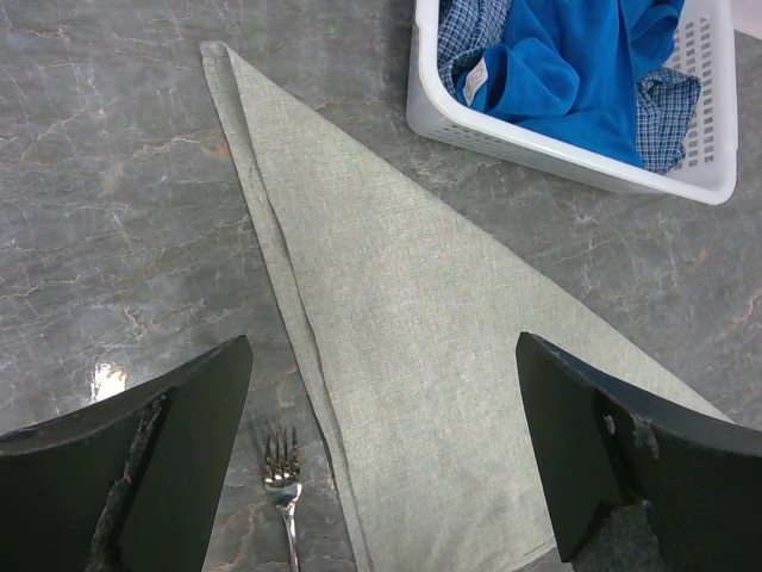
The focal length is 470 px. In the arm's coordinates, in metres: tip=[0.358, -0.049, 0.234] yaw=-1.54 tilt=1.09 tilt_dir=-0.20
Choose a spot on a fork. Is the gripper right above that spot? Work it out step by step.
Fork: at (281, 467)
Where the gripper would land: (270, 356)
Gap right in the image ≈ 0.010 m
Gap up in the image ≈ -0.081 m
Image right, in the arm's axes = (cos(yaw), sin(yaw)) = (cos(-1.54), sin(-1.54)) = (0.031, -1.000)
Image up, in the arm's axes = (-sin(yaw), cos(yaw)) = (1.000, 0.031)
Move = gap right × image right + gap up × image up = 0.010 × (0.031, -1.000) + (-0.081) × (1.000, 0.031) = (-0.081, -0.013) m
Target = tip + move = (0.358, -0.049) + (-0.081, -0.013) = (0.277, -0.062) m
Length of the move = √((-0.081)² + (-0.013)²) = 0.082 m
Lined up (within 0.02 m)? 0.082 ≥ 0.02, so no
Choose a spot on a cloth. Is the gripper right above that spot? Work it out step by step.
Cloth: at (406, 304)
Where the gripper would land: (270, 356)
Gap right in the image ≈ 0.114 m
Gap up in the image ≈ 0.044 m
Image right, in the arm's axes = (cos(yaw), sin(yaw)) = (cos(-1.54), sin(-1.54)) = (0.031, -1.000)
Image up, in the arm's axes = (-sin(yaw), cos(yaw)) = (1.000, 0.031)
Move = gap right × image right + gap up × image up = 0.114 × (0.031, -1.000) + 0.044 × (1.000, 0.031) = (0.048, -0.113) m
Target = tip + move = (0.358, -0.049) + (0.048, -0.113) = (0.406, -0.162) m
Length of the move = √(0.048² + (-0.113)²) = 0.123 m
Lined up (within 0.02 m)? 0.123 ≥ 0.02, so no
